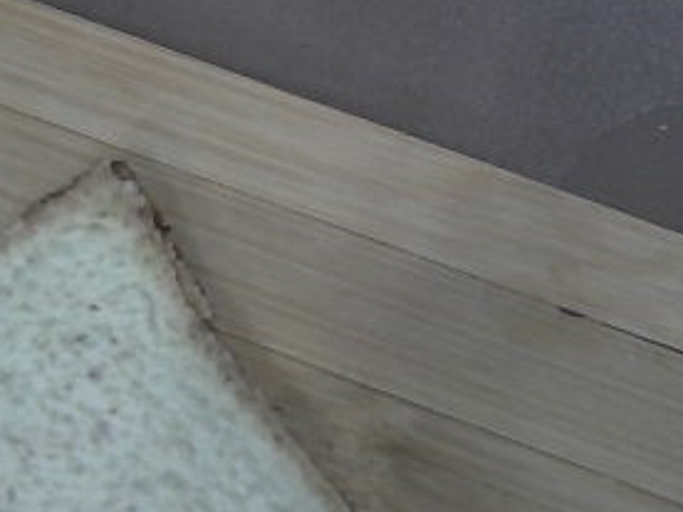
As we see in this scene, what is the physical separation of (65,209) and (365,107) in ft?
0.19

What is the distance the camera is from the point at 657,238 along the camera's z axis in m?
0.19

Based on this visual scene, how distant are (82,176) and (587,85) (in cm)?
9.2

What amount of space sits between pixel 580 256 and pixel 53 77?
0.310 ft

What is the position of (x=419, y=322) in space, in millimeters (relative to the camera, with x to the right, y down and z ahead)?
(13, 11, 185)

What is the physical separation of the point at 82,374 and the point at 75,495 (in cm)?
1.8

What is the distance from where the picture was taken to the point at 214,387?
17.9 centimetres

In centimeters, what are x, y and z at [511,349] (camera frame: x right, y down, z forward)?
(2.7, 1.5, 18.3)

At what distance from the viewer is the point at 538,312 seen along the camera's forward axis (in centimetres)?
18.4

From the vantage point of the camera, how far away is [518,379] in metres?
0.18

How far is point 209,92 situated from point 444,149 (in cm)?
4.1

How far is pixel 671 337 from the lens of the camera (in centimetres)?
18.2

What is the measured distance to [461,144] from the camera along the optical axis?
0.21m

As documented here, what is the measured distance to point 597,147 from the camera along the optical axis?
206 mm

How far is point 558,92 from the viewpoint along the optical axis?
209 mm

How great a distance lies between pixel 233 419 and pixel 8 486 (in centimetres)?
3.5

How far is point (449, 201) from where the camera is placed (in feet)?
0.62

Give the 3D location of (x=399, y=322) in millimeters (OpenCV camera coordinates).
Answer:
(10, 11, 186)
